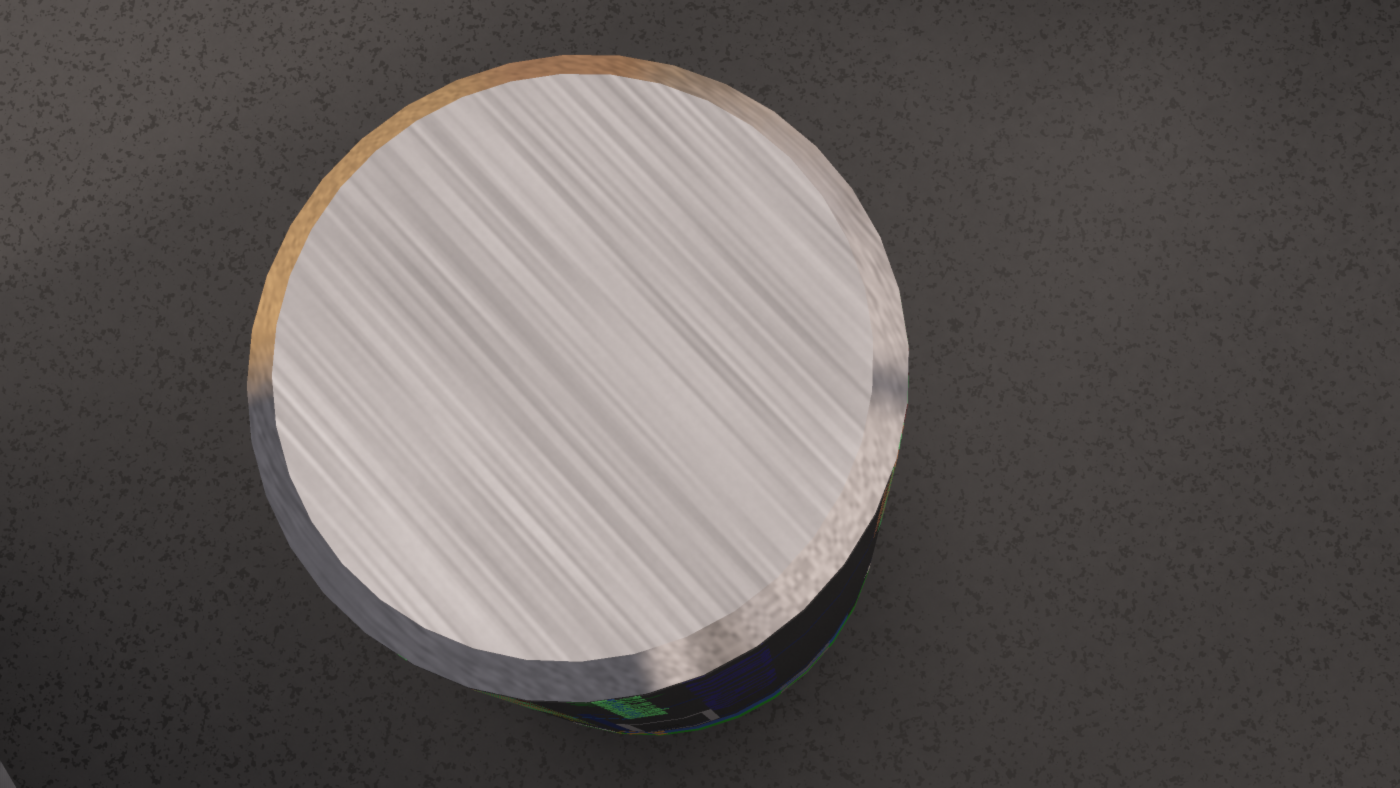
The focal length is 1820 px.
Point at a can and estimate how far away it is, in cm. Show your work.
Location: (585, 392)
Edge pixels: (262, 294), (894, 468)
Span in the image = sqrt((894 - 262)**2 + (468 - 294)**2) = 656 px
Actual span ~ 7.3 cm
Distance from the camera = focal length * actual span / span in the image = 1820 * 7.3 / 656 = 20.3 cm
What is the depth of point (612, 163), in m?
0.204
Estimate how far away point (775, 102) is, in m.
0.321
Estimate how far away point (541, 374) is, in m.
0.199
